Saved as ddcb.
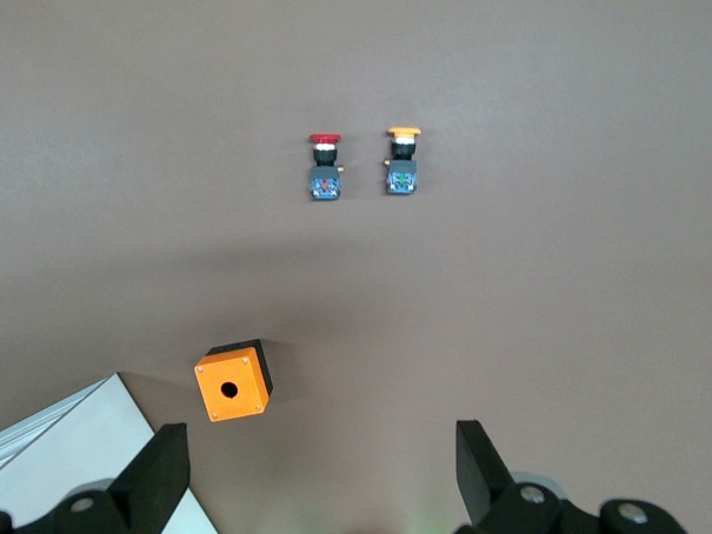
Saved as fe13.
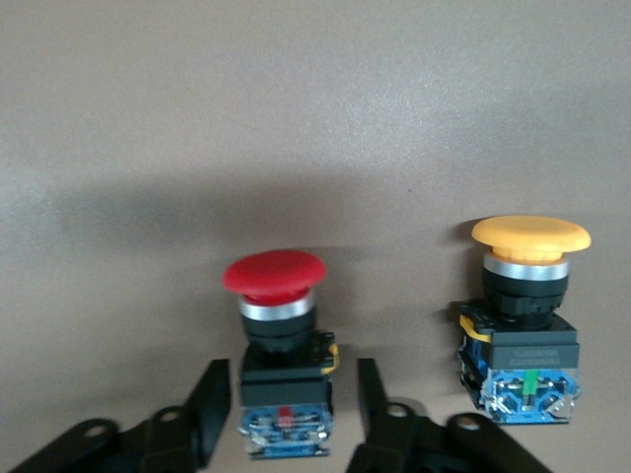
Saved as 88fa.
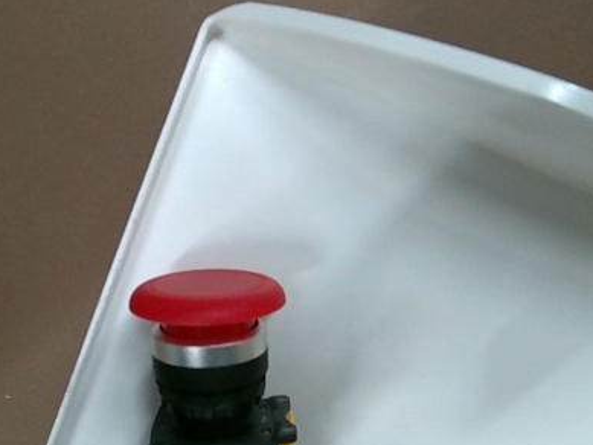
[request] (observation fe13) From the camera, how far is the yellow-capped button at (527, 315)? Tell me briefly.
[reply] The camera is 0.137 metres from the yellow-capped button at (527, 315).
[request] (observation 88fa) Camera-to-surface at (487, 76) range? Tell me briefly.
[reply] Estimated at 0.117 metres.
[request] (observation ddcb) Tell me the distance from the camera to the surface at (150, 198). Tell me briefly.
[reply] Roughly 0.578 metres.
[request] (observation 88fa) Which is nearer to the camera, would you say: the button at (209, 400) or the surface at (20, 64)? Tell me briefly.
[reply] The button at (209, 400) is nearer the lens.
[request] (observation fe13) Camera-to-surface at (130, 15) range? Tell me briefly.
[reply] The camera is 0.141 metres from the surface at (130, 15).
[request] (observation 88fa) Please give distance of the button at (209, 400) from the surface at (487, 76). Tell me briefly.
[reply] Looks like 0.097 metres.
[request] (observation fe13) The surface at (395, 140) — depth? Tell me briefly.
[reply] Somewhere near 0.150 metres.
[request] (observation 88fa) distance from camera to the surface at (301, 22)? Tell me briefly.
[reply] 0.133 metres, roughly.
